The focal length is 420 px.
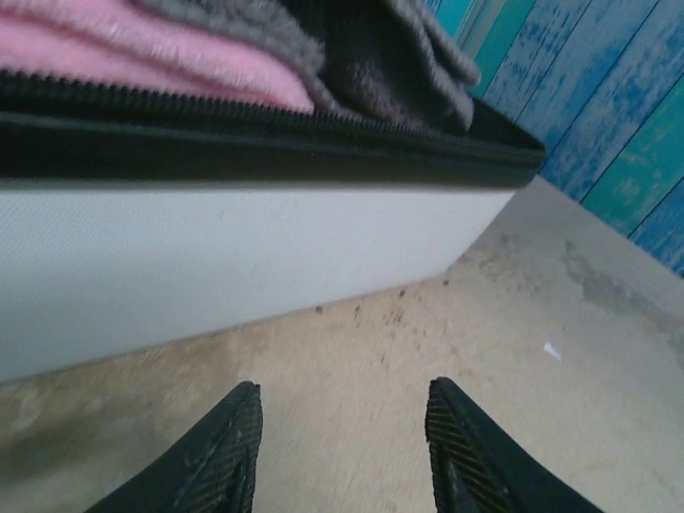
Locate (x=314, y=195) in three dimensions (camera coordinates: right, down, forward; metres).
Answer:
(-0.009, -0.018, 0.124)

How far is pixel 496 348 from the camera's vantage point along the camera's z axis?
25.0 centimetres

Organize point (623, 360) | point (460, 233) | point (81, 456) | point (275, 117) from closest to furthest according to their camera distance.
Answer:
1. point (275, 117)
2. point (81, 456)
3. point (460, 233)
4. point (623, 360)

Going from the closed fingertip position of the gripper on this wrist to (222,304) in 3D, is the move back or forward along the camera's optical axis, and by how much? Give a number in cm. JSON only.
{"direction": "forward", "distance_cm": 5.2}

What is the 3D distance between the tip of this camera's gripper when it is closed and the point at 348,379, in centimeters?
9.8

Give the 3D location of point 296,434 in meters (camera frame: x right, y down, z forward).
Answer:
(-0.018, 0.068, 0.161)

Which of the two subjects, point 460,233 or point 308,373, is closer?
point 308,373

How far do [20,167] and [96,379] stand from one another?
3.99 inches

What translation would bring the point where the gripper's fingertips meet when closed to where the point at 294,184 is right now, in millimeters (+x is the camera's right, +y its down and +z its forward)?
(-14, -53, 20)

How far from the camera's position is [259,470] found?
145mm

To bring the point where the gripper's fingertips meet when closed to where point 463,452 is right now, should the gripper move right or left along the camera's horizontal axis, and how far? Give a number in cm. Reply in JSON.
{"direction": "right", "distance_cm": 2.1}

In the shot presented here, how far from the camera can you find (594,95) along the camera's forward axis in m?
0.586

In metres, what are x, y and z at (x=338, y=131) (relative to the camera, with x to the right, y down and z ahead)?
(-0.002, -0.034, 0.112)

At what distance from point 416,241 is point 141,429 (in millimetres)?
133

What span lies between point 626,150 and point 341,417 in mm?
590

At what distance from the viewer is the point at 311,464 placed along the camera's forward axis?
0.154m

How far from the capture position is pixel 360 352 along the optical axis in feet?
0.678

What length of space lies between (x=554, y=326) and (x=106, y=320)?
0.281 meters

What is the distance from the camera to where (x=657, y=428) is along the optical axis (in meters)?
0.249

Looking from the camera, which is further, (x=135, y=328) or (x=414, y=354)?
(x=414, y=354)

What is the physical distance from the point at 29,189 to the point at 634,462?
0.927 ft

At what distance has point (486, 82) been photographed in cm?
71.1

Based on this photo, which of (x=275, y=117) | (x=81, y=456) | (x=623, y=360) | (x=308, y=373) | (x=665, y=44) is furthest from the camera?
(x=665, y=44)

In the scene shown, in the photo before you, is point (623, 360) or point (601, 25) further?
point (601, 25)

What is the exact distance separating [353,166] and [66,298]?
3.29 inches

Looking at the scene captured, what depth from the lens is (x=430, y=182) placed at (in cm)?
15.4

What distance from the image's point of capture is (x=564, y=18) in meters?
0.606
